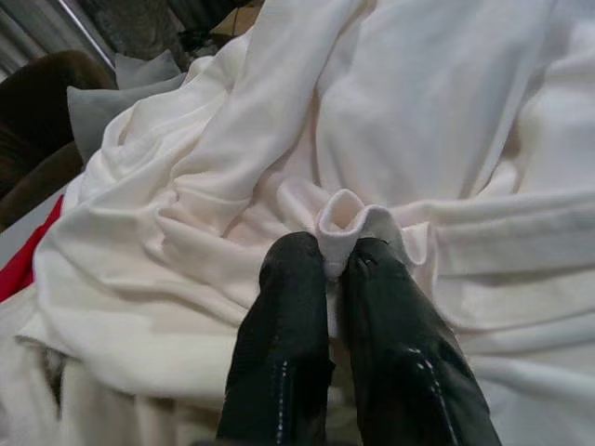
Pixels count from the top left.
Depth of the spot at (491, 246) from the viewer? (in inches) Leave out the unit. 3.8
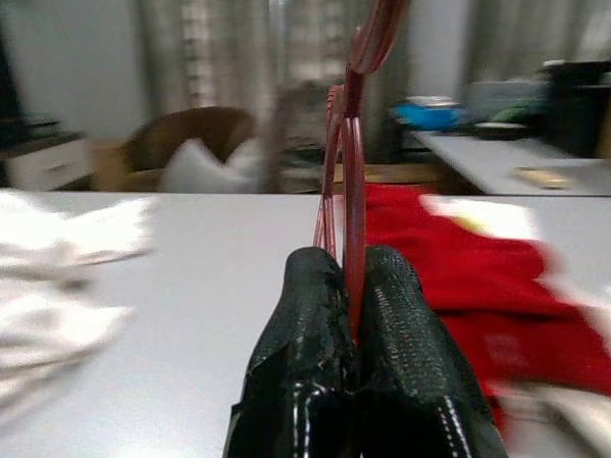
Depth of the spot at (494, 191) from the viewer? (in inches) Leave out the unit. 31.0
